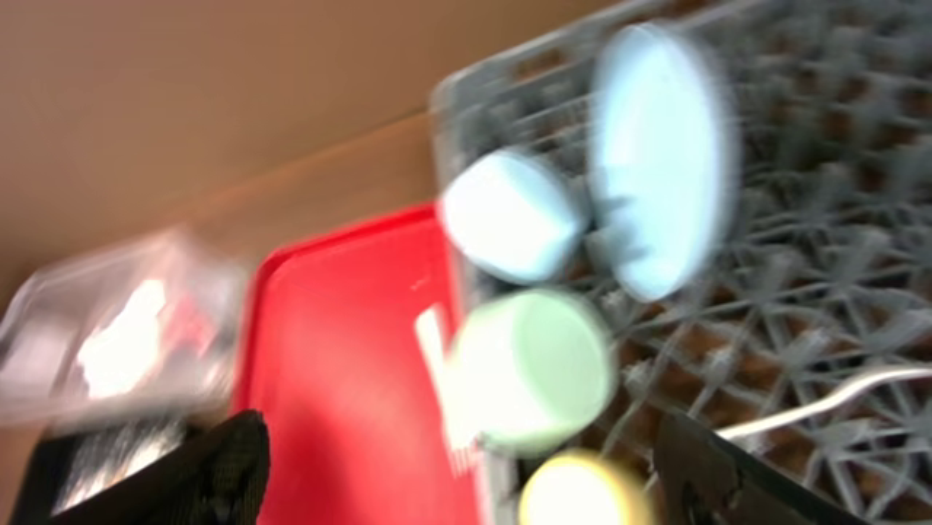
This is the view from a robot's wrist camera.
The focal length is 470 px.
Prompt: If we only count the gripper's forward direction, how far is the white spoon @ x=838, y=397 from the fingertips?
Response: 18.1 centimeters

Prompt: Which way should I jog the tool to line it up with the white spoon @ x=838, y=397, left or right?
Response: right

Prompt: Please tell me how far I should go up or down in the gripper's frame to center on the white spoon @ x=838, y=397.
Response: down: 14.5 centimeters

